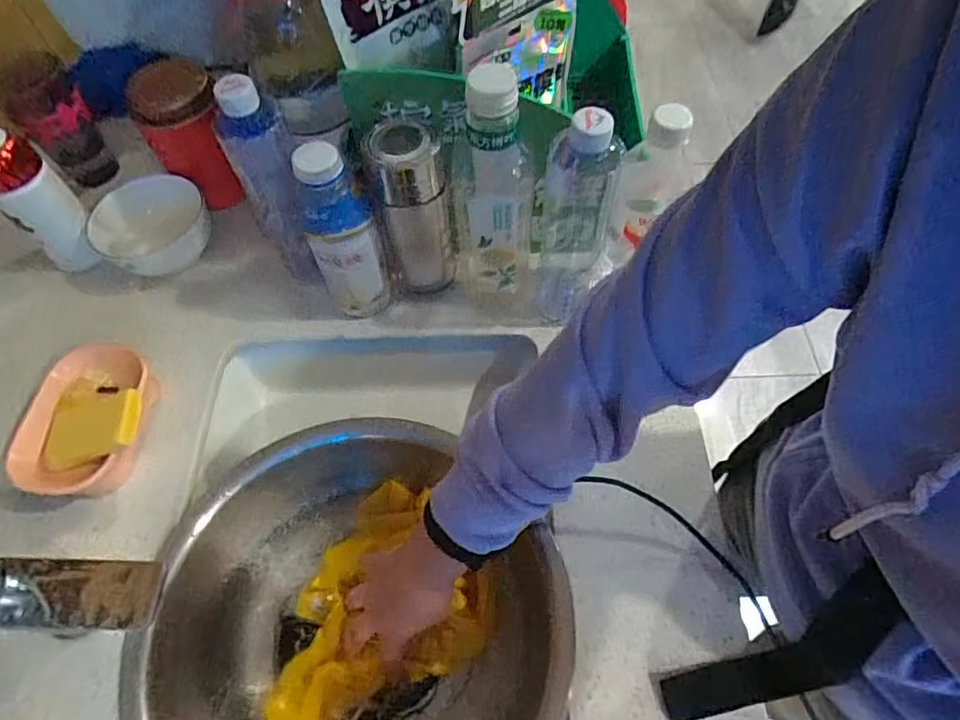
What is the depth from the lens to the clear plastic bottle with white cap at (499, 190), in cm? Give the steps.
Edge pixels: (497, 62), (500, 292)
Real span parallel to the image plane ≈ 21.5 cm
Apparent span = sqrt((500 - 497)^2 + (292 - 62)^2) = 230 px
Focal length ≈ 560 px
Depth = focal length * real span / apparent span = 560 * 21.5 / 230 = 52.3 cm
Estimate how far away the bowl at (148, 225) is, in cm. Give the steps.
Edge pixels: (86, 227), (211, 227)
Real span parallel to the image plane ≈ 14.1 cm
Apparent span = 211 - 86 = 125 px
Depth = focal length * real span / apparent span = 560 * 14.1 / 125 = 63.2 cm
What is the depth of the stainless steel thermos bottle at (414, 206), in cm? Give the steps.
Edge pixels: (396, 118), (428, 293)
Real span parallel to the image plane ≈ 17.6 cm
Apparent span = sqrt((428 - 396)^2 + (293 - 118)^2) = 178 px
Depth = focal length * real span / apparent span = 560 * 17.6 / 178 = 55.4 cm
